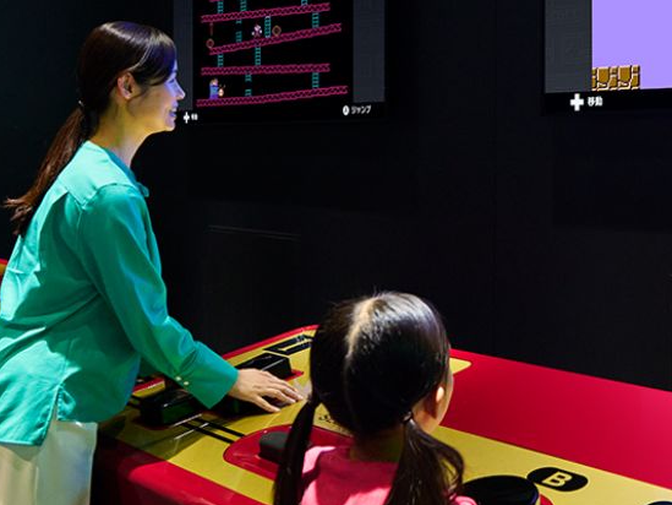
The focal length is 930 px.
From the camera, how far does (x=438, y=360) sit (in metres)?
0.99

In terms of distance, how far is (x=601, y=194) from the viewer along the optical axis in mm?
2918

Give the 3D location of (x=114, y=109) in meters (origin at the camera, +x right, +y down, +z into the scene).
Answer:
(-0.42, -0.27, 1.83)

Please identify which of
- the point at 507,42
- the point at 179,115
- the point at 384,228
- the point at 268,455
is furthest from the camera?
the point at 179,115

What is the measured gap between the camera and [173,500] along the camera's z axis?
138 cm

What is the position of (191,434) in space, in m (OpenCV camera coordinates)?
(-0.23, 0.30, 1.59)

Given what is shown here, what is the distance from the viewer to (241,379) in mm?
1658

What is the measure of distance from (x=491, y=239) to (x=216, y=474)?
2.09 meters

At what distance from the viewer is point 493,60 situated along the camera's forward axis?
3.25 m

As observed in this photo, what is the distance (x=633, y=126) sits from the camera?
279 cm

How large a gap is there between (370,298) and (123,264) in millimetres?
712

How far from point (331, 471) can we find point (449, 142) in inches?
100

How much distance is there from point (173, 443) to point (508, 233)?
1.94m

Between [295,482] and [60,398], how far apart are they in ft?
2.33

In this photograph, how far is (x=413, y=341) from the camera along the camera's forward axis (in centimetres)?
97

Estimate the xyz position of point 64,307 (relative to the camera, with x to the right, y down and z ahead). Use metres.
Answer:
(-0.48, 0.09, 1.72)

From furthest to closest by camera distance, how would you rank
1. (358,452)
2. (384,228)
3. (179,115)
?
(179,115), (384,228), (358,452)

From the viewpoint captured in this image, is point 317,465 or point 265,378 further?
point 265,378

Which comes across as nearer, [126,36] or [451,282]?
[126,36]

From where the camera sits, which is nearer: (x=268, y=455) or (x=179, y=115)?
(x=268, y=455)

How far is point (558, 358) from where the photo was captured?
311cm

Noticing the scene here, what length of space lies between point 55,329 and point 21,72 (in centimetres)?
363

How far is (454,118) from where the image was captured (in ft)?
11.2
